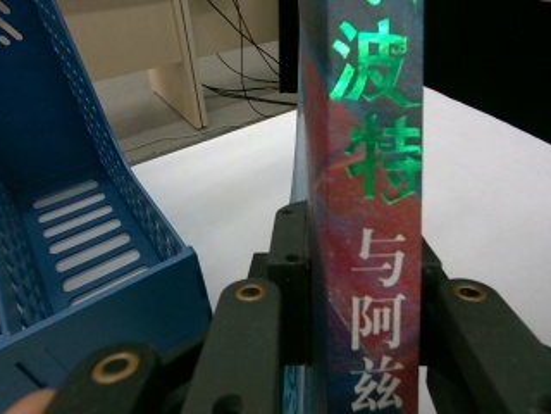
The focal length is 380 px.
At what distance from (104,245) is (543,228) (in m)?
0.395

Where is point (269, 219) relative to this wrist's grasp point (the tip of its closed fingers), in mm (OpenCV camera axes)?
(-25, 4, 238)

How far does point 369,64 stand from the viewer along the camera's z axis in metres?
0.059

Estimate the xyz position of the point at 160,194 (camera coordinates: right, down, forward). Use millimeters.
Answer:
(-113, -13, 386)

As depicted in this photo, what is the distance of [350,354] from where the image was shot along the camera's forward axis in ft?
0.210

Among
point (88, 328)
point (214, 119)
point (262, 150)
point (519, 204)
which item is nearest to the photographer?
point (88, 328)

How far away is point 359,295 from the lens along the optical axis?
0.063 m

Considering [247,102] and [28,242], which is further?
[247,102]

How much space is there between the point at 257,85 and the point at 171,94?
18.22 inches

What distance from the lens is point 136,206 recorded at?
29.4 centimetres

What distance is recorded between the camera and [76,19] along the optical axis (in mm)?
1326

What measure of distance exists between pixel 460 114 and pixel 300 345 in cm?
51.1

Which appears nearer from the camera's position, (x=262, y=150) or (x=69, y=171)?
(x=69, y=171)

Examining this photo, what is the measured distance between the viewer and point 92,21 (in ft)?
4.426

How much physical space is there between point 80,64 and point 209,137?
1.526 metres

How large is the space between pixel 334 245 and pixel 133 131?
1.899m

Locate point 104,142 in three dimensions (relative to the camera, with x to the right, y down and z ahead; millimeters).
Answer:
(-129, -49, 296)

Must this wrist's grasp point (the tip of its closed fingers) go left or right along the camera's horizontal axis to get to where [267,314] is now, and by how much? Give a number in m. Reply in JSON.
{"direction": "left", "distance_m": 0.021}

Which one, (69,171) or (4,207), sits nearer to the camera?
(4,207)

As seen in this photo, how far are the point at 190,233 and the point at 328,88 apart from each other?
0.295m

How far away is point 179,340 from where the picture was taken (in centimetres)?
22.6

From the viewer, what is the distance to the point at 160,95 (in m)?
2.066

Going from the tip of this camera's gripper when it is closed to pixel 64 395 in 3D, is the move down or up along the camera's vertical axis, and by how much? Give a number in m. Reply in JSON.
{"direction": "down", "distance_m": 0.018}

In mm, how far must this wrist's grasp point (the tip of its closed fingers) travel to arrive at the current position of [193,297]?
127

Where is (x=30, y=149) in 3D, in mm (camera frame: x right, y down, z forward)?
(-224, -53, 363)

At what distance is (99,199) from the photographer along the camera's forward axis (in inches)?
14.90

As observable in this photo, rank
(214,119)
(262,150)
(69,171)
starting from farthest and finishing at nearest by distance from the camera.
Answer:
(214,119), (262,150), (69,171)
